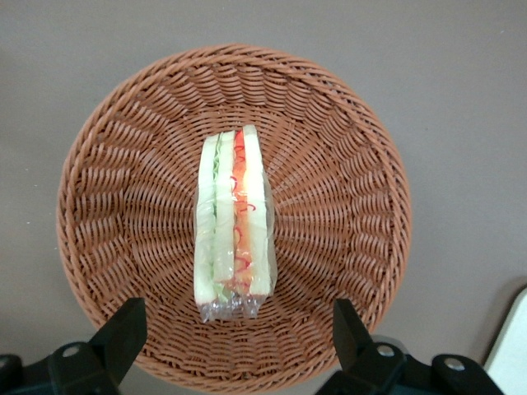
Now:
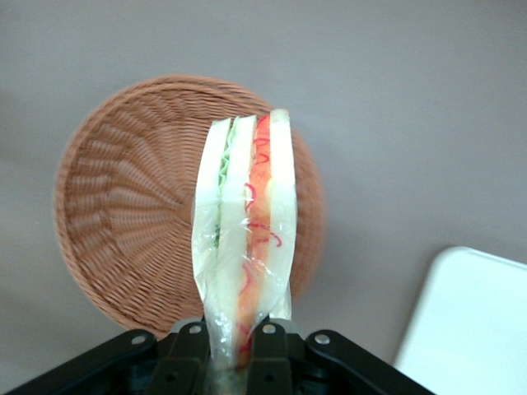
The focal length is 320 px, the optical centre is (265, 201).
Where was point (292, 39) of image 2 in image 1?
[371, 19]
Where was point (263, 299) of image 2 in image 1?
moved
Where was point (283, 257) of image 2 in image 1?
moved
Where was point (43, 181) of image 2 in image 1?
[40, 169]
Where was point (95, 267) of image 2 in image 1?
[105, 284]
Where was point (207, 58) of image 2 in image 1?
[265, 33]
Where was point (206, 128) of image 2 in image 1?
[259, 118]
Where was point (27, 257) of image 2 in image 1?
[11, 264]
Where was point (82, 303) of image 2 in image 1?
[79, 326]
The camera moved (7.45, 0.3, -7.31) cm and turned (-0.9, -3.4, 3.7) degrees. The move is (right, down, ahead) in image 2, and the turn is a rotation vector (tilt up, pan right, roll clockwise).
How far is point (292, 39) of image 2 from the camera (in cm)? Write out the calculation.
Same point in image 1: (371, 19)
Lens distortion: small
Corrected for the turn = (371, 19) rotated by (0.9, 3.4, -3.7) degrees = (381, 1)
Shift in x = 381 - 292 = 89 px
Pixels from centre = 381 - 265 = 116 px
Depth = (focal length * move right - pixels from centre * move ahead) / shift = (320 * 7.45 - 116 * (-7.31)) / 89 = (2384 - (-847.96)) / 89 = 3231.96 / 89 = 36.3 cm
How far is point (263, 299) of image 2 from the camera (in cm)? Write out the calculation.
Same point in image 1: it moved, so can't triangulate
Depth: about 12.6 cm
